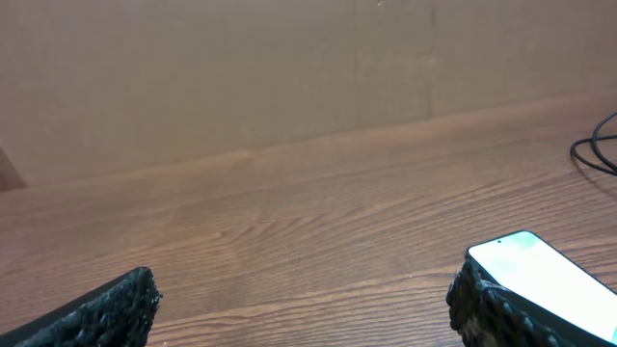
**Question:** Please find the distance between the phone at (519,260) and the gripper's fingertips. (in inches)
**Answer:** It measures 11.0 inches.

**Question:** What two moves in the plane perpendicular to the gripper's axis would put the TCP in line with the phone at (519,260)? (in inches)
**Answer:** The gripper should go 7.7 inches right and 5.0 inches down.

